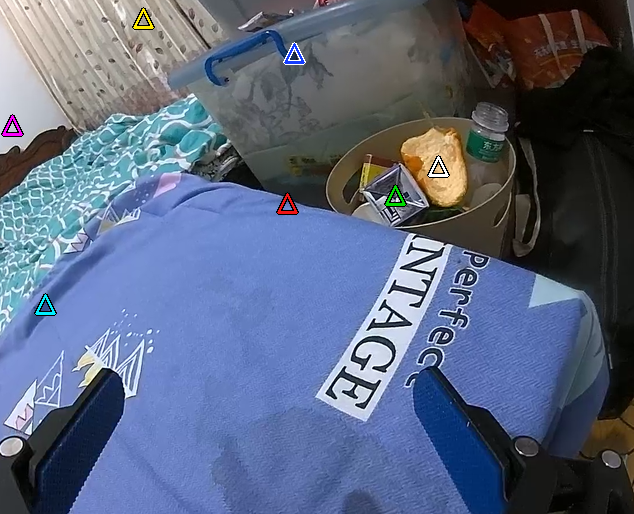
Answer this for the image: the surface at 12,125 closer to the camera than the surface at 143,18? no
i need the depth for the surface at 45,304 roughly 484 mm
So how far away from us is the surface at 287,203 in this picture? roughly 378 mm
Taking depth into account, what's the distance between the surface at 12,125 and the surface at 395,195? roughly 2668 mm
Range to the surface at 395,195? roughly 315 mm
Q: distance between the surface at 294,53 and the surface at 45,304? roughly 571 mm
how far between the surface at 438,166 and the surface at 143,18 roughly 1538 mm
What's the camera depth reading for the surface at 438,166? roughly 339 mm
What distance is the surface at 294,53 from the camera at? roughly 415 mm
